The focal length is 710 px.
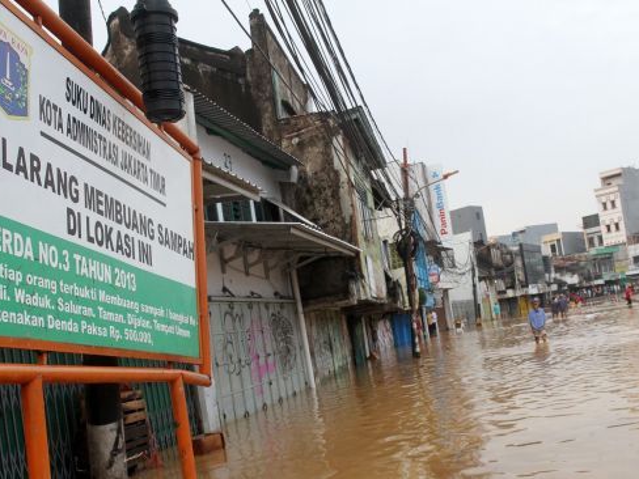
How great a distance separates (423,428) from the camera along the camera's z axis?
337 inches

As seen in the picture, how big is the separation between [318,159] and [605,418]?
13146 mm

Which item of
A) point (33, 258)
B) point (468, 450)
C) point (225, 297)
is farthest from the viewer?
point (225, 297)

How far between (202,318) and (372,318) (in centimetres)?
2766

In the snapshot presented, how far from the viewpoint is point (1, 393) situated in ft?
20.6

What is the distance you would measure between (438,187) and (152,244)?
49974 mm

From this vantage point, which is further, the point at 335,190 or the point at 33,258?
the point at 335,190

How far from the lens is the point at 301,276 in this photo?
61.2ft

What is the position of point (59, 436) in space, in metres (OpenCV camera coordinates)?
(-2.54, 1.93, 7.03)

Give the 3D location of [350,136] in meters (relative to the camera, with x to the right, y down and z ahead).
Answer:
(0.57, -1.89, 13.07)

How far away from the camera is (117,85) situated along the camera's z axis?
4.23 metres

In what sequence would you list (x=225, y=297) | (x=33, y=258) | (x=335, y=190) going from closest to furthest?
(x=33, y=258) → (x=225, y=297) → (x=335, y=190)

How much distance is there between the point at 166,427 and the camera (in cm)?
950

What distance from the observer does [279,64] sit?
71.2ft

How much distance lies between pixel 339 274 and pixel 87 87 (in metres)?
14.6

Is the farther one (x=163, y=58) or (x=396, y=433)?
(x=396, y=433)

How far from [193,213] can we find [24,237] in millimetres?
1907

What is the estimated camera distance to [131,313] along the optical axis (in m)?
3.86

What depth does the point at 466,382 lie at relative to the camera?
13614mm

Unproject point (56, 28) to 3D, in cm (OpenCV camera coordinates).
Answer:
(-131, -106, 359)

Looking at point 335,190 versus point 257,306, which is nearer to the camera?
point 257,306

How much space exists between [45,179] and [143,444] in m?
5.55

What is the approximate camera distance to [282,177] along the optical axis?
1845 cm
